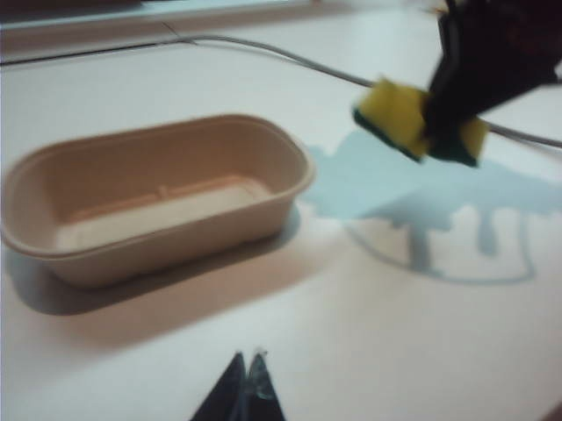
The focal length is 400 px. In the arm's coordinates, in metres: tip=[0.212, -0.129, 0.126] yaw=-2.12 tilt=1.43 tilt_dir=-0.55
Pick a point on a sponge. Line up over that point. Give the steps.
Sponge: at (389, 111)
Spot straight below the gripper: below the picture
Error right in the picture ≈ 0.072 m
Error up in the picture ≈ 0.188 m
Picture right, in the arm's axes = (cos(yaw), sin(yaw)) = (cos(-2.12), sin(-2.12)) = (-0.522, -0.853)
Picture up, in the arm's axes = (-sin(yaw), cos(yaw)) = (0.853, -0.522)
Move = error right · picture right + error up · picture up = 0.072 · (-0.522, -0.853) + 0.188 · (0.853, -0.522) = (0.123, -0.160) m
Goal = tip + move = (0.212, -0.129) + (0.123, -0.160) = (0.335, -0.289) m
Distance to move = √(0.123² + (-0.160)²) = 0.202 m
Lined up to begin with (within 0.02 m)? 0.202 ≥ 0.02, so no
